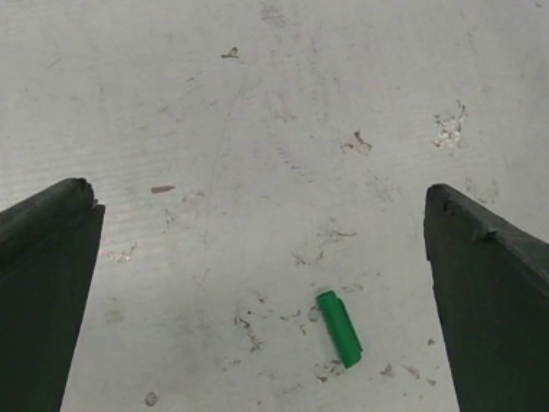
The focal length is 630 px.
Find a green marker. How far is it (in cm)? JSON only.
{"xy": [330, 303], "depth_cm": 35.4}
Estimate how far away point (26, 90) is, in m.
0.341
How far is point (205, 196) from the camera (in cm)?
35.6
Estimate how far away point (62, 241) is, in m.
0.124
